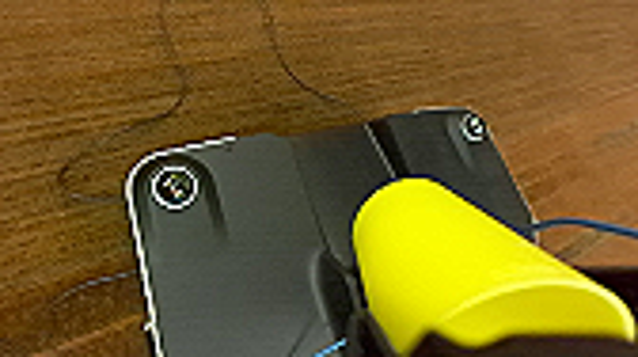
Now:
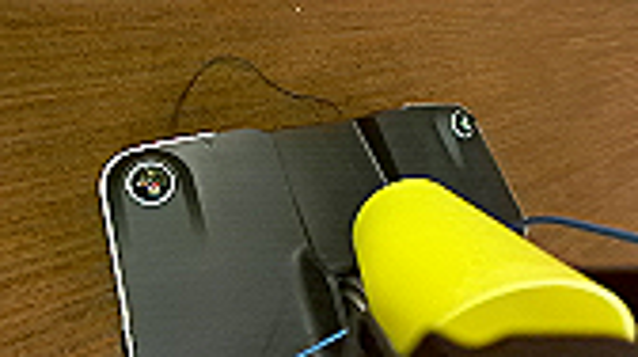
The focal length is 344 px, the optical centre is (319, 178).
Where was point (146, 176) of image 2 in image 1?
[170, 180]
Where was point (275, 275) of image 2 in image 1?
[294, 276]
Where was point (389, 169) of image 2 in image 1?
[400, 169]
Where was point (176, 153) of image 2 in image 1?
[198, 157]
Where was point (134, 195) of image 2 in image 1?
[160, 199]
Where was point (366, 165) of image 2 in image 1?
[377, 165]
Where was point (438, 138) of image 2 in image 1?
[450, 142]
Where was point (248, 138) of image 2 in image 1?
[266, 143]
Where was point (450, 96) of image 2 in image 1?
[458, 100]
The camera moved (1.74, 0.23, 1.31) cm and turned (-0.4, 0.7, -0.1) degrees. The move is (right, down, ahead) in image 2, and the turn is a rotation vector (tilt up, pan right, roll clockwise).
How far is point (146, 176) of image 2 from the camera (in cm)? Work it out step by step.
In image 1: (170, 180)
Lens distortion: small
Without the rotation = (170, 180) rotated by (0.4, -0.7, 0.1) degrees = (165, 177)
Parallax in x = 165 - 146 = 19 px
Pixels from centre = 165 - 319 = -154 px
Depth = (focal length * move right - pixels from centre * move ahead) / parallax = (344 * 1.74 - (-154) * 1.31) / 19 = (598.56 - (-201.74)) / 19 = 800.3 / 19 = 42.1 cm
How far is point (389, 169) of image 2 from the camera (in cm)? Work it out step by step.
In image 1: (400, 169)
Lens distortion: small
Without the rotation = (400, 169) rotated by (0.4, -0.7, 0.1) degrees = (396, 167)
Parallax in x = 396 - 389 = 7 px, too small to triangulate
Depth ~ 58.6 cm
